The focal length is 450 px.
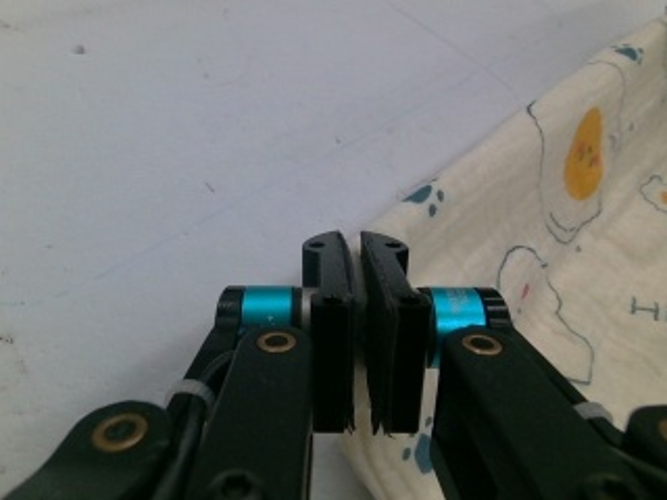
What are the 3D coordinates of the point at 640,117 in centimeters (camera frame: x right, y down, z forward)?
(16.3, -7.0, 24.8)

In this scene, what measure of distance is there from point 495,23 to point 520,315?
0.24m

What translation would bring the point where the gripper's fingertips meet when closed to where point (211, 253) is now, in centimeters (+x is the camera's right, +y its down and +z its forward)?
(-4.6, -0.6, 4.5)

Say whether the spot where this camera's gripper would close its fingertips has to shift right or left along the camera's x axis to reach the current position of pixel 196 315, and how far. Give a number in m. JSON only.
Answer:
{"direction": "left", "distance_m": 0.047}

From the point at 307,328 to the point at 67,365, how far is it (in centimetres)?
8.5

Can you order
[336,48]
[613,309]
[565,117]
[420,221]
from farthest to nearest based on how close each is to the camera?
[336,48] → [565,117] → [613,309] → [420,221]

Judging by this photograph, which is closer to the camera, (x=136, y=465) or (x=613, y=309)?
(x=136, y=465)

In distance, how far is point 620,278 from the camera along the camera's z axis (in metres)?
0.20

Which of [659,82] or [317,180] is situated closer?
[317,180]

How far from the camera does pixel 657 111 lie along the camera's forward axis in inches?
10.21

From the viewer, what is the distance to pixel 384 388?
8.2 cm

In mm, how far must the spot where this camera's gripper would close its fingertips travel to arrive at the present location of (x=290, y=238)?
62

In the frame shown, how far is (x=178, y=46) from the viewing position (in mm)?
223

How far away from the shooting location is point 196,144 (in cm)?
18.8

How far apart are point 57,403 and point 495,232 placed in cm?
15.5

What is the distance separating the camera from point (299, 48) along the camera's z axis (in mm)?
247

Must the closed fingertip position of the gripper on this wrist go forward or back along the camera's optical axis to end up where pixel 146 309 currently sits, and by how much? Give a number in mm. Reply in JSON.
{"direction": "forward", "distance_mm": 27}

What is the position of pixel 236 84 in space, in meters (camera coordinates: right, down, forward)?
(-0.047, -0.080, 0.217)

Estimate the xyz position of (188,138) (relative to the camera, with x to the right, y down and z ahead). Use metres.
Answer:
(-0.062, -0.047, 0.188)

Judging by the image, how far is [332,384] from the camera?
0.266 ft

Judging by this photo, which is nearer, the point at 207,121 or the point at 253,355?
the point at 253,355

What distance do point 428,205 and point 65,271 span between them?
4.71 inches

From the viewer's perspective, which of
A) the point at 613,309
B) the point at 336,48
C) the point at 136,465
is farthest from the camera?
the point at 336,48

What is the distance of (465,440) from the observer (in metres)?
0.07

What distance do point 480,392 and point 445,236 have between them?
0.10m

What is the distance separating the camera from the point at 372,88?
24.2 centimetres

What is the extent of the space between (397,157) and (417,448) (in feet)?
0.45
